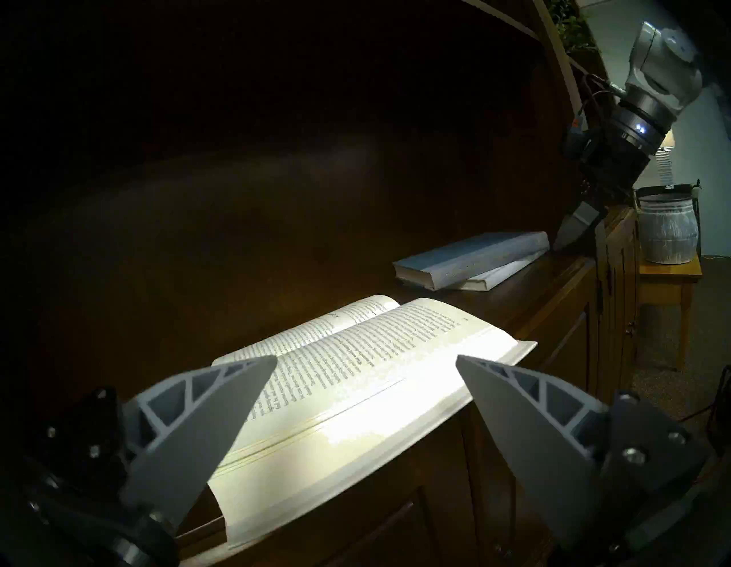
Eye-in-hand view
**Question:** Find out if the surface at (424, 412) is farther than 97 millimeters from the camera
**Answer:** yes

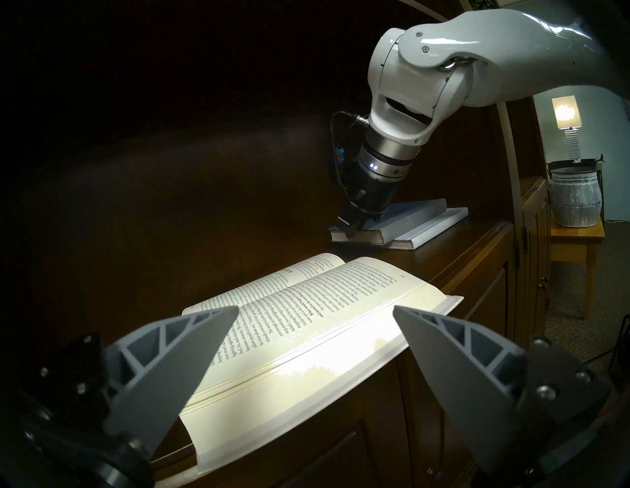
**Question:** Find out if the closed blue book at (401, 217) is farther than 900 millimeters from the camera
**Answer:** no

